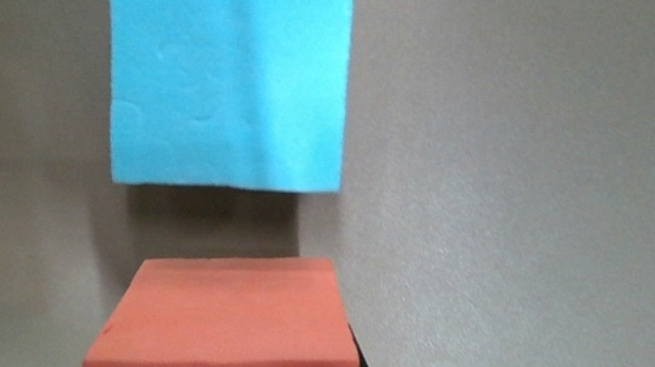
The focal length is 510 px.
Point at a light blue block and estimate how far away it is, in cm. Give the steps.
Position in the image: (231, 72)
Edge pixels: (110, 71), (347, 78)
Size in pixels = √((347 - 110)² + (78 - 71)²) = 237 px
Physical size ≈ 6.1 cm
Depth = focal length × physical size / size in pixels = 510 × 6.1 / 237 = 13.1 cm
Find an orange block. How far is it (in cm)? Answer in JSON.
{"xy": [220, 366], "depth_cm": 10.8}
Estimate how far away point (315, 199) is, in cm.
19.2
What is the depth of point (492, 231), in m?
0.192
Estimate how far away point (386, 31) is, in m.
0.182
